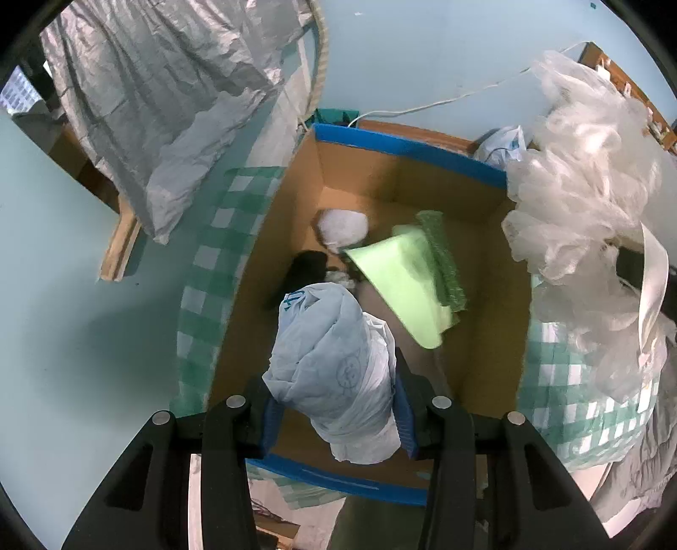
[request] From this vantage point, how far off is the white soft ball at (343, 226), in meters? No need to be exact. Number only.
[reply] 0.25
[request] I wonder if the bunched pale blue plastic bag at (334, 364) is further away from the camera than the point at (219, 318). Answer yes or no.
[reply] no
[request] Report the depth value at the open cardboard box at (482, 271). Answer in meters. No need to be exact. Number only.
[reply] 0.26
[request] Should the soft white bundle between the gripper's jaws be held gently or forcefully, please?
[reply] Gently
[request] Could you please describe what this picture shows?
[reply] A black gripper holds a bundled white item over an open container with several things inside, set on a patterned cloth.
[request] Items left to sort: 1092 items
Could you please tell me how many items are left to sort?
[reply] 1092 items
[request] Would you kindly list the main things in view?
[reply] A black gripper, a white bundle, a cardboard box, a light green item, a checked cloth, clear crumpled plastic and a silver sheet.
